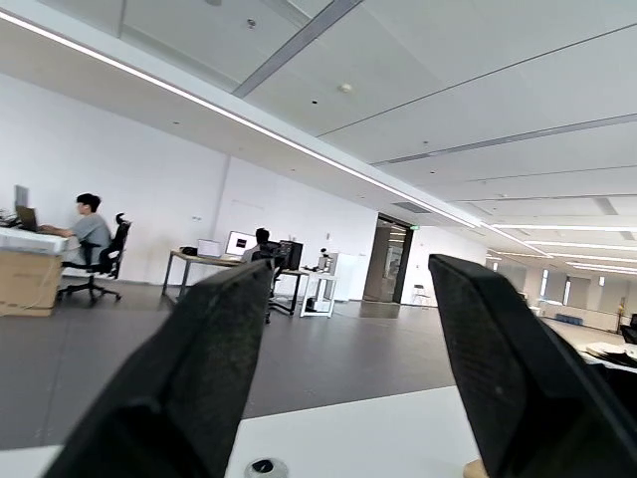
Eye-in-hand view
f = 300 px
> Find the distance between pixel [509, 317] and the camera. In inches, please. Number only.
2.5
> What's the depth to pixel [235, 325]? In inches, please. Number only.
2.8
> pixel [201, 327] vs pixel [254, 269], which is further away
pixel [254, 269]
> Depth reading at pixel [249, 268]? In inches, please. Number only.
3.4
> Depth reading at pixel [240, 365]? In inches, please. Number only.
2.9
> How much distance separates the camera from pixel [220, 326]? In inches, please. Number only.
2.6
